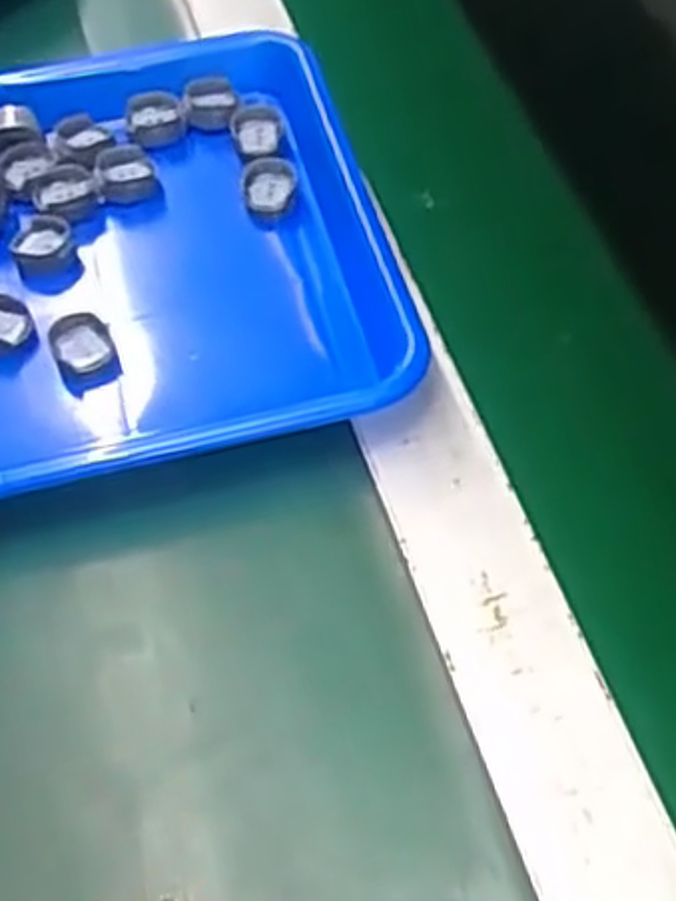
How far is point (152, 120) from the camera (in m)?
0.559
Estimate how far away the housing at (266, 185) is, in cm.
53.7
